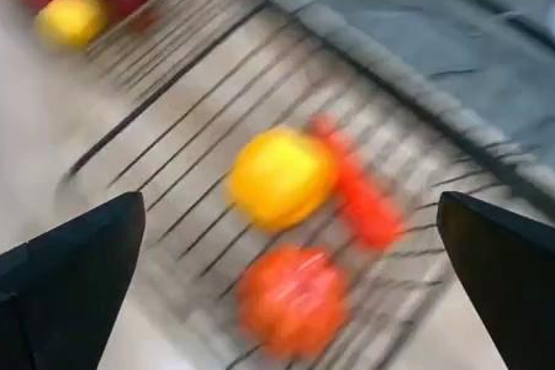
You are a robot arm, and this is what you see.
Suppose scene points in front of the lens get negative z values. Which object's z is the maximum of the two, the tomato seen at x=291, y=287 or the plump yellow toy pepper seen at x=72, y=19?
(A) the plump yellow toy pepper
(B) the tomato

(B) the tomato

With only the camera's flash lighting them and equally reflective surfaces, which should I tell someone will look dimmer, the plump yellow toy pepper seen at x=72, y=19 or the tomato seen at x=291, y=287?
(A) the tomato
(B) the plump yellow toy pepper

(B) the plump yellow toy pepper

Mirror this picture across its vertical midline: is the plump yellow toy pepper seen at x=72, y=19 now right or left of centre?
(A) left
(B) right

(B) right

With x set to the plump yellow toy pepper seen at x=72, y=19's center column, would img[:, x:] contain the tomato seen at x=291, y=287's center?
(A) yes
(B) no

(A) yes

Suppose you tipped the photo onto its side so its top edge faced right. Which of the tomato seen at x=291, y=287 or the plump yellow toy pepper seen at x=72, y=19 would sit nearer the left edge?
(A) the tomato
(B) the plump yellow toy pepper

(A) the tomato

